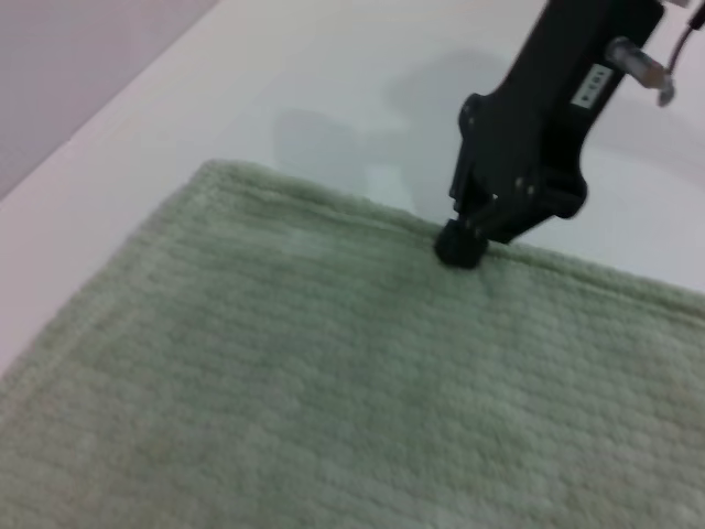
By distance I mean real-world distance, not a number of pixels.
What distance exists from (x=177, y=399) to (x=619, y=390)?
7.66 inches

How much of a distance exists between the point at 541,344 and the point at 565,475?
64mm

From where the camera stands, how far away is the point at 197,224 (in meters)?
0.365

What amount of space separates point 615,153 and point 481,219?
6.04 inches

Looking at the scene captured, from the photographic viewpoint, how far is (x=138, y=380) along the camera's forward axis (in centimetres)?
30.1

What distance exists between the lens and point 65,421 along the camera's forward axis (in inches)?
11.32

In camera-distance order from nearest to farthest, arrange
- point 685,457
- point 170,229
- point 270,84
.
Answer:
point 685,457, point 170,229, point 270,84

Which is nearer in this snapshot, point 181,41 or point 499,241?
point 499,241

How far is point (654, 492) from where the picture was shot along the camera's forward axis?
10.58 inches

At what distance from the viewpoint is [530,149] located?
0.281 meters

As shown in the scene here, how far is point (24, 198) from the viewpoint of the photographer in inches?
15.11

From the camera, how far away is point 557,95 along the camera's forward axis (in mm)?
270

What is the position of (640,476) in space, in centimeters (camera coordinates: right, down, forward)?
(11.9, 8.5, 27.3)

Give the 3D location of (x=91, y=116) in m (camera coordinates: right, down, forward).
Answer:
(-0.163, -0.097, 0.436)

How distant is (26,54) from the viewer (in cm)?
37.4

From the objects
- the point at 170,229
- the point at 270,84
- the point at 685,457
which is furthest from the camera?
the point at 270,84

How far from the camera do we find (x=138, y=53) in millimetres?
463

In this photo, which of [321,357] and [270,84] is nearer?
[321,357]

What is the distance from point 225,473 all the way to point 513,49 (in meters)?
0.376

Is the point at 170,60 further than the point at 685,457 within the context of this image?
Yes

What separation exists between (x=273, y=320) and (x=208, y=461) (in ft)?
0.249

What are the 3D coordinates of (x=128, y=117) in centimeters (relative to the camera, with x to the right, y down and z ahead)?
(-14.0, -9.7, 43.7)

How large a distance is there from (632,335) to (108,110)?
34.2 cm
